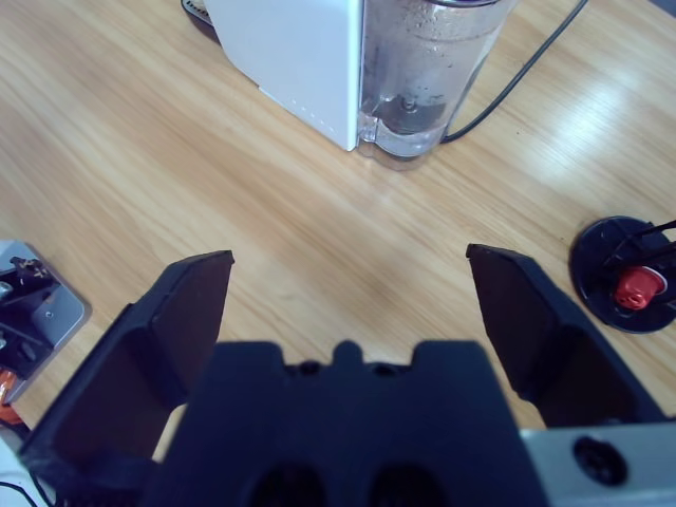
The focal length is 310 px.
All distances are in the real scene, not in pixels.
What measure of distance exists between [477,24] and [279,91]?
0.203 meters

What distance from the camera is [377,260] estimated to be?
11.63 inches

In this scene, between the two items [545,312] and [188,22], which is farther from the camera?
[188,22]

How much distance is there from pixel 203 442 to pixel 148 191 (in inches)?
13.17

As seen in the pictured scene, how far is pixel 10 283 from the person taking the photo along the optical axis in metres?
0.257

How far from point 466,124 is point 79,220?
1.315 feet

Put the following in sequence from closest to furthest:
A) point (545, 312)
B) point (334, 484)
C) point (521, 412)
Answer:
point (334, 484) → point (545, 312) → point (521, 412)

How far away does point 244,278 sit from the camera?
0.953 ft

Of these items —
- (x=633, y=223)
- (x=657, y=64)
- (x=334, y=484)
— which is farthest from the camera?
(x=657, y=64)

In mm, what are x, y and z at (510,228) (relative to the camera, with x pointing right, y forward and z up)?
(159, 303, 39)

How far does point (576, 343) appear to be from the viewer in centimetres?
7.3

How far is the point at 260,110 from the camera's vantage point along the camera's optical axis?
13.05 inches

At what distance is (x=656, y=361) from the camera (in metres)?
0.275

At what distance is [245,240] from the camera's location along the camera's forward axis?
0.299 meters

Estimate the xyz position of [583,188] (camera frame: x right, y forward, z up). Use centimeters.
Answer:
(23.8, 31.3, 8.0)

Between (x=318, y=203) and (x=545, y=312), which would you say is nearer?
(x=545, y=312)

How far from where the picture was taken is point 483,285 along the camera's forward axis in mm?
112

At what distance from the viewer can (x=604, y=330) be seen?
0.282 meters

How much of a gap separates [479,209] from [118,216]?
352mm

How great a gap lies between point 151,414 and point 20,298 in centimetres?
28.7

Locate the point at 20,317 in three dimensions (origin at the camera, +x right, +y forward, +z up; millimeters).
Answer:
(-282, 263, -42)

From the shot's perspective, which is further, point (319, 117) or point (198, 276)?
point (319, 117)

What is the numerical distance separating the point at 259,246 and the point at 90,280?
15.9cm
